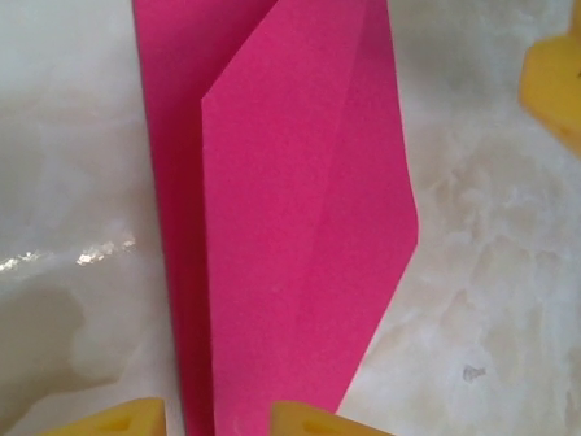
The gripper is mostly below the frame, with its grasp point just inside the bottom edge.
Q1. Before grasping the paper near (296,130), should you move the gripper right?
A) Yes
B) No
A1. A

Q2. Give the along-axis distance from the fingertip plane to the paper.
A) 0.9 cm
B) 1.8 cm
C) 7.8 cm
D) 3.8 cm
A2. C

